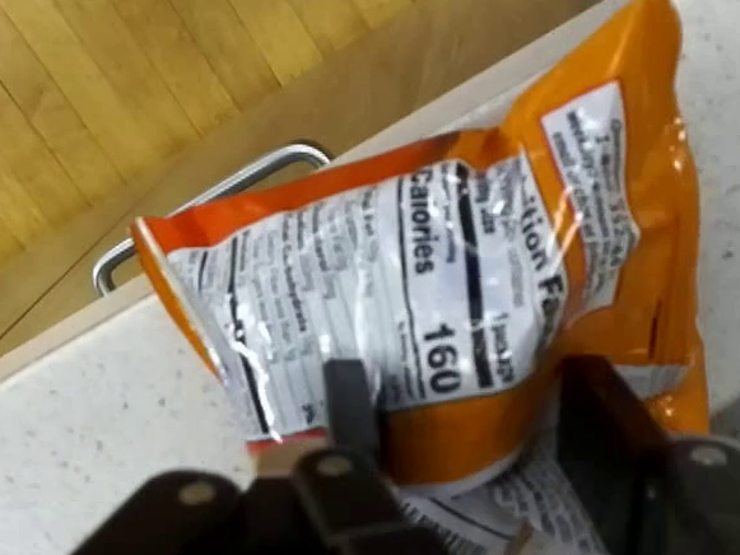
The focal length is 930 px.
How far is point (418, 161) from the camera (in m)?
0.161
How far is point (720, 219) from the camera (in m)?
0.188
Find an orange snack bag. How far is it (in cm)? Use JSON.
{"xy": [476, 253], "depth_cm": 15.2}
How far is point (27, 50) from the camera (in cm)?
109.1
